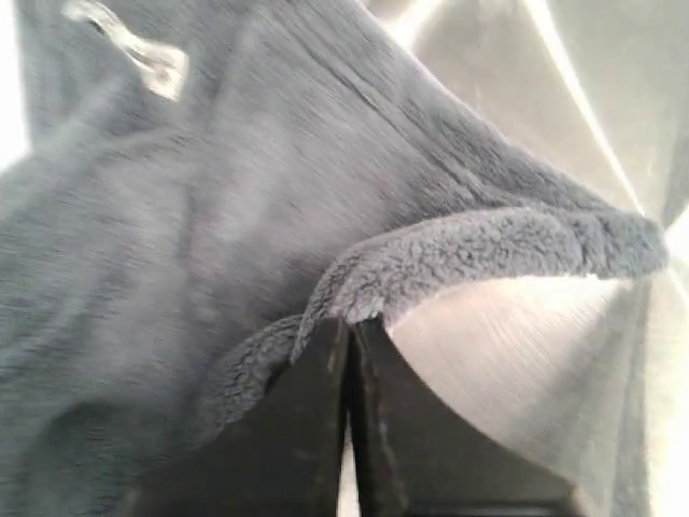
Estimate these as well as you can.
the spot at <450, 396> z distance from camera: 6 inches
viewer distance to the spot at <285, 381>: 3 inches
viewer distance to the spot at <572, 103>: 7 inches
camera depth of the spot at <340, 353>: 4 inches
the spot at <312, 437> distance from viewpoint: 3 inches
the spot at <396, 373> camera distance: 4 inches
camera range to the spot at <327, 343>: 4 inches
